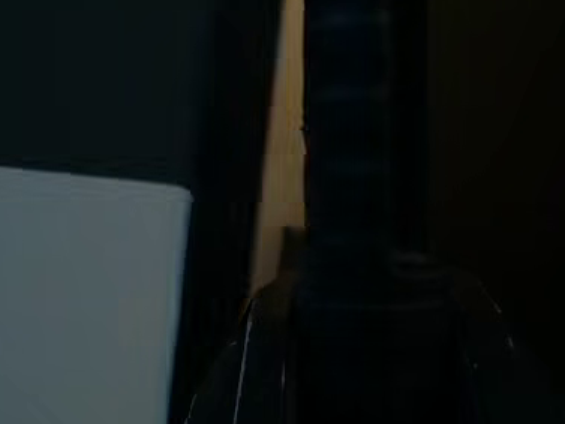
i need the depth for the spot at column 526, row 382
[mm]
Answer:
Maybe 74 mm.
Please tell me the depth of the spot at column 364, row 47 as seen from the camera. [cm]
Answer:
Approximately 7.6 cm.
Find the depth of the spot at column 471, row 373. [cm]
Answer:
Somewhere near 7.5 cm.
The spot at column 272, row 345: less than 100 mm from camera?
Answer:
yes
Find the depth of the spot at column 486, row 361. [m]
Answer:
The camera is 0.076 m from the spot at column 486, row 361.
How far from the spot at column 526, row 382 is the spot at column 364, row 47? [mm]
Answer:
Just about 46 mm.
